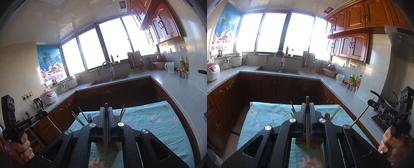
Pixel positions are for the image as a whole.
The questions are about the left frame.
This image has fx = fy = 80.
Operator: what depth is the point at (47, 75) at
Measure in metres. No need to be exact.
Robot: 1.57 metres or so.
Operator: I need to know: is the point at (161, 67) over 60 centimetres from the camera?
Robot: Yes
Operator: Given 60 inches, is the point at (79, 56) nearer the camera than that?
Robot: No
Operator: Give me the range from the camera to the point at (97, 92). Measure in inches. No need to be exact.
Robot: Somewhere near 56 inches.
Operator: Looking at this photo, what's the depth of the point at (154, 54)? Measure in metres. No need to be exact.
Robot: Depth: 1.42 metres.
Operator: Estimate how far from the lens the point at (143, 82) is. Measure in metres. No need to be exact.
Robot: Estimated at 1.13 metres.
